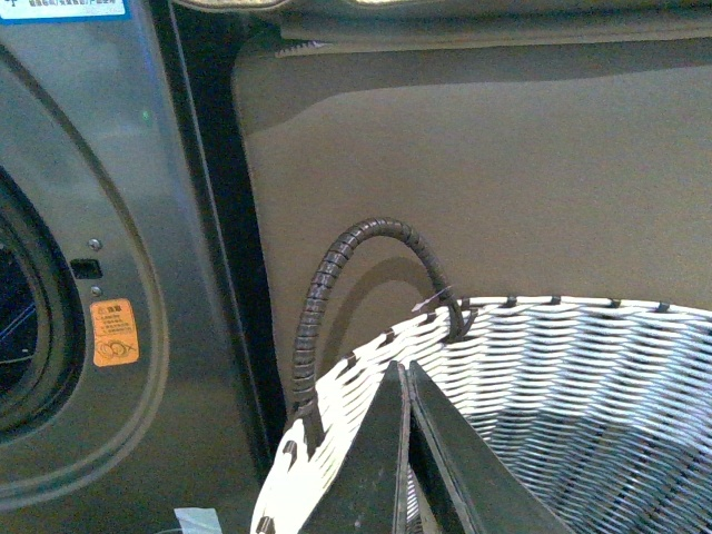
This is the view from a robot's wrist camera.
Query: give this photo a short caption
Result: white woven basket beside a washing machine
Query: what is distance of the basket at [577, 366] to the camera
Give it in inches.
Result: 13.6
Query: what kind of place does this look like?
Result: it looks like a laundry area with a front-loading machine.
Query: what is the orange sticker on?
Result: the front of the grey machine
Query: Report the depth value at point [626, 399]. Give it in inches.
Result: 13.9
